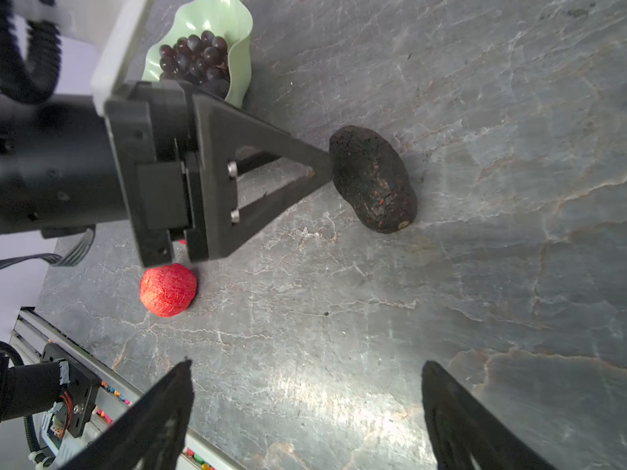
**Question:** Distance to the spot at (93, 345) exceeds distance to the spot at (229, 279) by how much?
A) 22.3 cm B) 44.7 cm C) 89.7 cm D) 11.1 cm
**Answer:** D

**Question:** How far does the camera sit from the spot at (301, 415)?
A) 21.5 cm B) 10.5 cm
**Answer:** A

**Question:** When you look at this picture and think about how far things are from the camera, which would you say is nearer, the spot at (237, 239) or the spot at (477, 65)?
A) the spot at (237, 239) B) the spot at (477, 65)
**Answer:** A

**Question:** Tell me the distance from the viewpoint to the spot at (305, 386).
A) 21.9 cm B) 36.5 cm
**Answer:** A

**Question:** How distant is the spot at (93, 345) from the spot at (229, 279)?
A) 7.6 cm B) 14.8 cm C) 29.1 cm
**Answer:** C

**Question:** Tell me the distance between the camera and the spot at (194, 337).
A) 7.4 cm B) 18.5 cm C) 29.2 cm D) 11.7 cm
**Answer:** C

